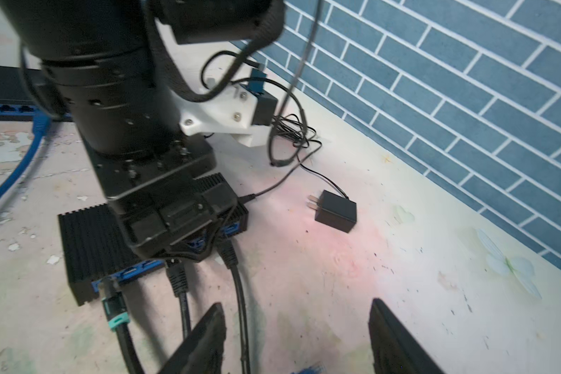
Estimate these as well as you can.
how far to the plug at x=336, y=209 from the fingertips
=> approximately 21.7 centimeters
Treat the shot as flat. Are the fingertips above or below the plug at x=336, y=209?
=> below
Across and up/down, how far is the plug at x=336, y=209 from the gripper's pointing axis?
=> 5.7 centimeters right; 8.5 centimeters down
